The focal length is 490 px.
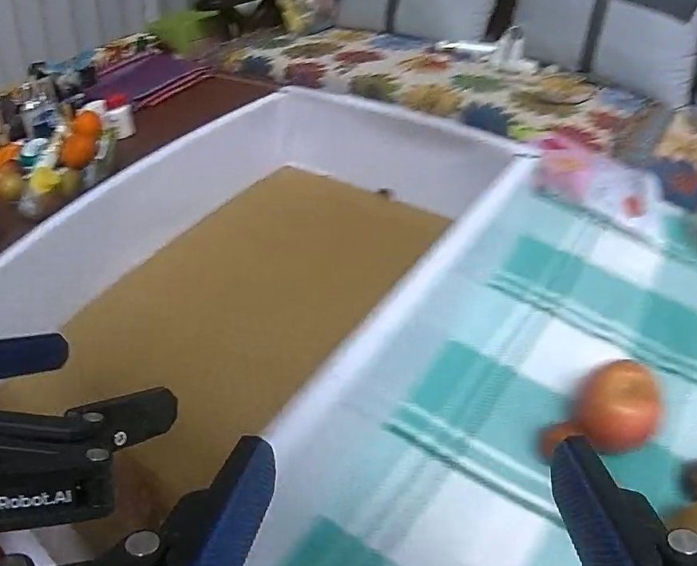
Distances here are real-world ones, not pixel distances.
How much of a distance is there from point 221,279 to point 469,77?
2.936 feet

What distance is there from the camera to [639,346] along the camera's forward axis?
368 millimetres

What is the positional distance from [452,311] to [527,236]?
0.185 metres

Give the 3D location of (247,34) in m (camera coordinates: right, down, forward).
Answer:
(-0.363, -0.842, 1.500)

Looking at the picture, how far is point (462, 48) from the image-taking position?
1223 mm

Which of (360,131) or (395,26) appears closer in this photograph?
(360,131)

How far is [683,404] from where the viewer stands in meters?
0.319

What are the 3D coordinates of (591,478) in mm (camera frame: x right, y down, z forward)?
(51, 41, 89)

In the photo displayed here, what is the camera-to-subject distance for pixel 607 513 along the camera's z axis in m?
0.077

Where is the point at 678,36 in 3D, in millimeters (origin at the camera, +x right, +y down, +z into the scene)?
(809, -656, 930)

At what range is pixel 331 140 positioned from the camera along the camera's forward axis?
544 millimetres

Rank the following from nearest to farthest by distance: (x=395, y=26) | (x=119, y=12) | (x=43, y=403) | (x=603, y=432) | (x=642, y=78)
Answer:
(x=603, y=432), (x=43, y=403), (x=642, y=78), (x=395, y=26), (x=119, y=12)

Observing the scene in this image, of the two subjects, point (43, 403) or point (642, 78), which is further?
point (642, 78)

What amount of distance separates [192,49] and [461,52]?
878 millimetres

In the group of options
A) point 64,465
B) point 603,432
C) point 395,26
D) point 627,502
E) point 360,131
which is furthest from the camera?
point 395,26

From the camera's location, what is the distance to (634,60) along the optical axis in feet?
3.338

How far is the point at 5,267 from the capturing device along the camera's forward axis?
33.3 cm

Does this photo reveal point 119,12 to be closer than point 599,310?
No

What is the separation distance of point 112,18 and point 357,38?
2.054 metres

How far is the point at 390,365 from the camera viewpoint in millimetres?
278

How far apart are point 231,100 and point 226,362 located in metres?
0.803

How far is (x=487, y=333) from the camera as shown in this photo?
39.1 cm

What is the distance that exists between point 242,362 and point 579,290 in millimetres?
307
